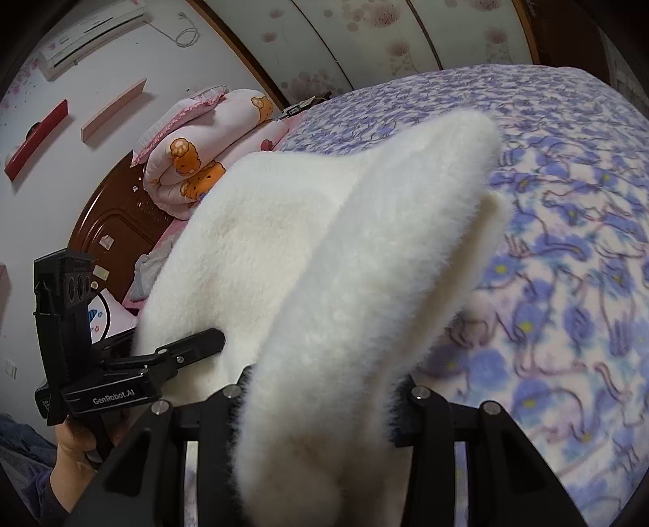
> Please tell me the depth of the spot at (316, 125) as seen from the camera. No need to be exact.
87 cm.
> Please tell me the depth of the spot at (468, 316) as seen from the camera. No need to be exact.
22 cm.
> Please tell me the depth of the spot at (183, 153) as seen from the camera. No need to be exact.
70 cm.
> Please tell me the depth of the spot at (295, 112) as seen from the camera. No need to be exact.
141 cm.
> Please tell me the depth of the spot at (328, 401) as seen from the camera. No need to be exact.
7 cm.
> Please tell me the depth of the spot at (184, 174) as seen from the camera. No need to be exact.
80 cm.
